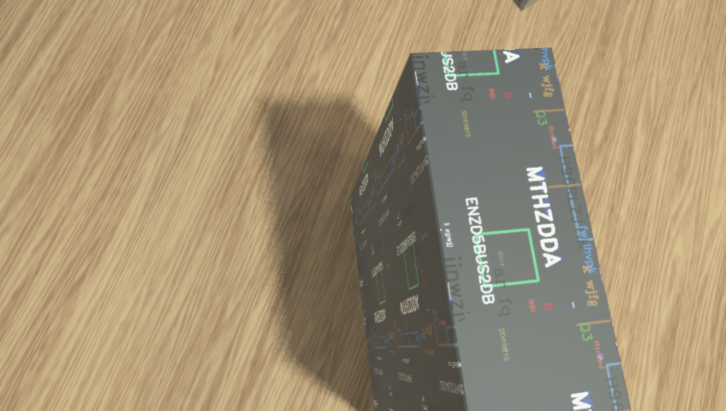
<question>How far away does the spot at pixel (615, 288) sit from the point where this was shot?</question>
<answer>It's 43.7 centimeters away.</answer>
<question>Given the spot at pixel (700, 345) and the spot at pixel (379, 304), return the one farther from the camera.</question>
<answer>The spot at pixel (700, 345), it's more distant.</answer>
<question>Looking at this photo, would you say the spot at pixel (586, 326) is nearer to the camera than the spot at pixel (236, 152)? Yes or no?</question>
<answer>Yes.</answer>
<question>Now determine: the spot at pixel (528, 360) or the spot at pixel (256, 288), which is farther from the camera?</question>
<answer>the spot at pixel (256, 288)</answer>
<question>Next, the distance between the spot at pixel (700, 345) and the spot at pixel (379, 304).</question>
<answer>About 27.6 centimeters apart.</answer>
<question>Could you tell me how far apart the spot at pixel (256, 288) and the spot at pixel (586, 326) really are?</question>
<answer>The distance is about 25.4 centimeters.</answer>
